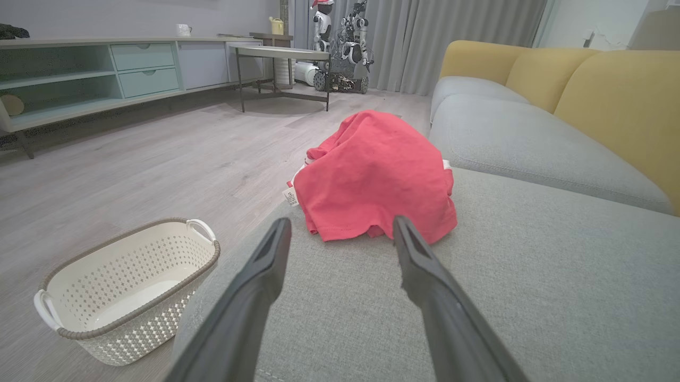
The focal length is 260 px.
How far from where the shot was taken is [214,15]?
2.34 m

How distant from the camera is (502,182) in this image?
45.8 cm

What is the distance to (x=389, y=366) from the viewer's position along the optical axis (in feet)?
0.65

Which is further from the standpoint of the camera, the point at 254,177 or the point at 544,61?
the point at 544,61

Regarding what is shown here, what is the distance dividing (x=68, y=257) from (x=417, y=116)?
99.33 inches

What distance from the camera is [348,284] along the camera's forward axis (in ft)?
0.83

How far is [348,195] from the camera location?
299mm

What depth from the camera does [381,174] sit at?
0.28 meters

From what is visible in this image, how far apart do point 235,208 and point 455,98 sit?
1.21 m

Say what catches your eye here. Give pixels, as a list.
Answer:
- small label (290, 196)

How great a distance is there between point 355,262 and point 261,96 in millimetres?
2565

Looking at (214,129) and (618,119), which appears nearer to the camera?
(618,119)

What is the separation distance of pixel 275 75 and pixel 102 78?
63.20 inches

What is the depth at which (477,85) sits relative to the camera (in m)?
1.93

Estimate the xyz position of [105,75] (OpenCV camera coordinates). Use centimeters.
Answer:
(-131.0, -71.5, 137.6)

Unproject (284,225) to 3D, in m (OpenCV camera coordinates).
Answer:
(-0.020, 0.008, 0.093)

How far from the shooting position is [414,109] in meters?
2.75

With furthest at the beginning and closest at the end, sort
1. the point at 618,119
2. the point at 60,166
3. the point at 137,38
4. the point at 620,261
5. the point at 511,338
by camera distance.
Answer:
1. the point at 137,38
2. the point at 60,166
3. the point at 618,119
4. the point at 620,261
5. the point at 511,338
